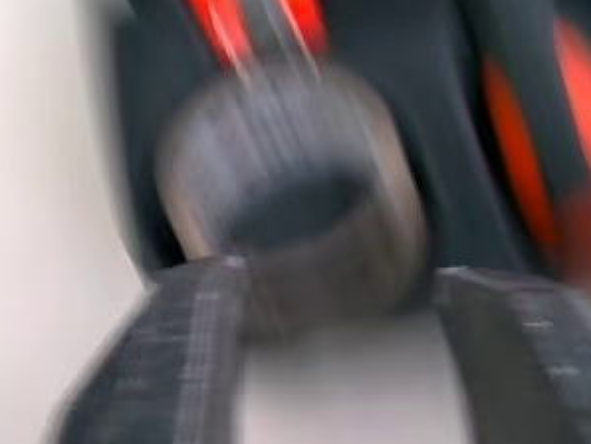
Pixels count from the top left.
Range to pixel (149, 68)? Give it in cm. Approx. 16.9 cm.
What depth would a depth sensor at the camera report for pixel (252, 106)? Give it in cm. Approx. 14.9 cm.
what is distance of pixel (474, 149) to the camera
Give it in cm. Approx. 14.9 cm.
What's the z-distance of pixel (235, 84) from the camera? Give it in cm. Approx. 15.9 cm.
